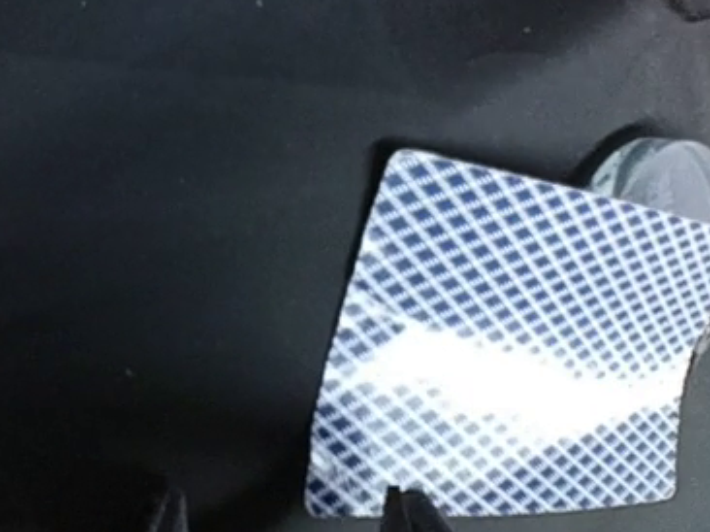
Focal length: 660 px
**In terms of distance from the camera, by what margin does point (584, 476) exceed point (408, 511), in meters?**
0.035

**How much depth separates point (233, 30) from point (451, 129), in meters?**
0.021

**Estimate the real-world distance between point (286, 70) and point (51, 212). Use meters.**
0.037

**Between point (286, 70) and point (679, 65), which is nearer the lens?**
point (286, 70)

